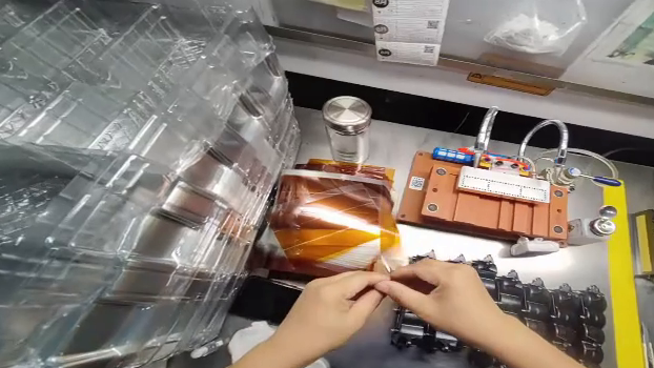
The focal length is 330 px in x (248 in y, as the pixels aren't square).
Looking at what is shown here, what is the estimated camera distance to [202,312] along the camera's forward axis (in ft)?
1.503

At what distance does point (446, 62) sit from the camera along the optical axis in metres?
0.506

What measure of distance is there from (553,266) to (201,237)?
134.8cm

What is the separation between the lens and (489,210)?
0.532m

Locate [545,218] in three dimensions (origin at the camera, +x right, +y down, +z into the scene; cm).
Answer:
(38.5, 8.2, 51.4)

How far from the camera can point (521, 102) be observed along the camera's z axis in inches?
20.20

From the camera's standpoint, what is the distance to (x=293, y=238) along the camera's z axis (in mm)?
641

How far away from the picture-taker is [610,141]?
0.736 meters

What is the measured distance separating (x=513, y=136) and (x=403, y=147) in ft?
0.753

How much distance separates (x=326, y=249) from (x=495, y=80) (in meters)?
0.452

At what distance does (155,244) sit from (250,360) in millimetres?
157

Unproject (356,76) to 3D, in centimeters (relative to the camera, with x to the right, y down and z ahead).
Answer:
(5.2, -24.6, 57.4)

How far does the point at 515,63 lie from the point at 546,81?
73 mm

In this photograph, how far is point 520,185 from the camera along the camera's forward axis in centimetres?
52.7

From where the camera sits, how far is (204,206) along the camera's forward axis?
385 millimetres

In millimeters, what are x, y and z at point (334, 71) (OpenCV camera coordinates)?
(16, -255, 579)

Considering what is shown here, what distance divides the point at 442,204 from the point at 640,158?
567mm

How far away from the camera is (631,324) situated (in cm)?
48.4
